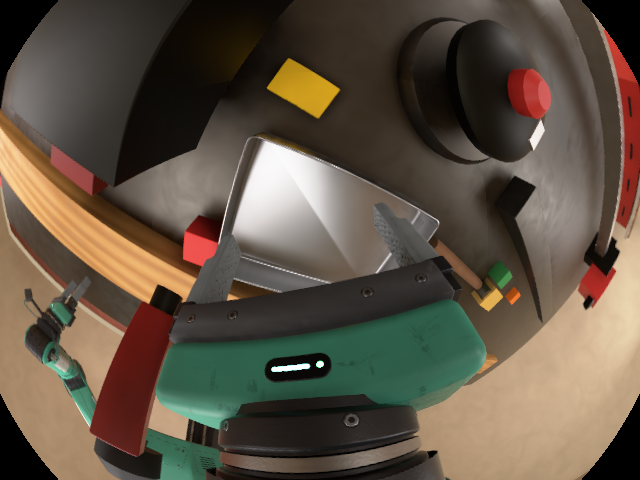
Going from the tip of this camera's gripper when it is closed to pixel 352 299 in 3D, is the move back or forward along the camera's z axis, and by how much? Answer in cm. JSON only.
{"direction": "back", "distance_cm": 9.4}

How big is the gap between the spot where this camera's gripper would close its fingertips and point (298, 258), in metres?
0.171

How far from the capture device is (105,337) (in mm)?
1672

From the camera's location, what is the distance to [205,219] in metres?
0.275

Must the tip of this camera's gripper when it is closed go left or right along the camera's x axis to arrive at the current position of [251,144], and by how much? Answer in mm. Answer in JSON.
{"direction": "left", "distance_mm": 62}

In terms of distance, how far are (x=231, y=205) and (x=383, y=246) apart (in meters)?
0.234

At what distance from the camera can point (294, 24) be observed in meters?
0.158

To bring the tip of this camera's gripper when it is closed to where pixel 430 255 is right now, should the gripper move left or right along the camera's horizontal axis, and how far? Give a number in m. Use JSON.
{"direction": "right", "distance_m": 0.068}

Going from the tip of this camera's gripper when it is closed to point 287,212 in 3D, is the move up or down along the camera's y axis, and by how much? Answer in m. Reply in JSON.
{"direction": "up", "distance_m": 0.030}

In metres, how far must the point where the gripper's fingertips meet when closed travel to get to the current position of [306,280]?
0.193

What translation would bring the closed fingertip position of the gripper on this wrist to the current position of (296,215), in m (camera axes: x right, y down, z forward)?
(-0.020, -0.026, 0.127)

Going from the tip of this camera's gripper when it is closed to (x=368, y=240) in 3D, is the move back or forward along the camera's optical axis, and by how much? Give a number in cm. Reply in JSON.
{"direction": "forward", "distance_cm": 16.0}

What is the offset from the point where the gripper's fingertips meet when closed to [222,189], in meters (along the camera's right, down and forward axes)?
(-0.119, -0.060, 0.099)

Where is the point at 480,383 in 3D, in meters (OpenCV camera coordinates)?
(2.777, 2.483, 2.358)

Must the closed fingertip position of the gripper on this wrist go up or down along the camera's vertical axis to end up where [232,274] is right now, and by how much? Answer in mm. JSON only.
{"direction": "down", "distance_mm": 33}

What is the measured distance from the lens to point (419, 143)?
252 millimetres

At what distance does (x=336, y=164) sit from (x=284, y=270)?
7.45 inches

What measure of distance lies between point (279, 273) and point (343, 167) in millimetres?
189

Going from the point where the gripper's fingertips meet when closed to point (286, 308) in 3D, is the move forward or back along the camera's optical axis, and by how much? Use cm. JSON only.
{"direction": "back", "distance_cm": 9.2}

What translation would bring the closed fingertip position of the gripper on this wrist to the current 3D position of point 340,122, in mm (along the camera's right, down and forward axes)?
(38, -135, 69)
